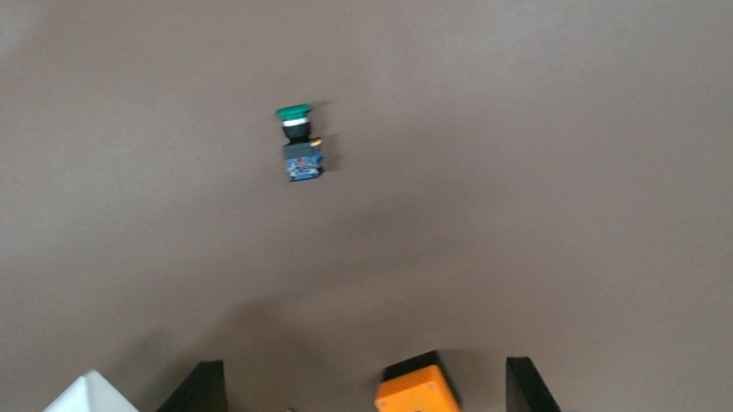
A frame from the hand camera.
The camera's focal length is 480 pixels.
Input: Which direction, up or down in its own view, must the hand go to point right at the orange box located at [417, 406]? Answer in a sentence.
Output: That's a move down.
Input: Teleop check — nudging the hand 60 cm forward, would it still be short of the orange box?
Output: No.
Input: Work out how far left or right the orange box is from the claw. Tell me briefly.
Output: Roughly 3.6 cm right for the orange box.
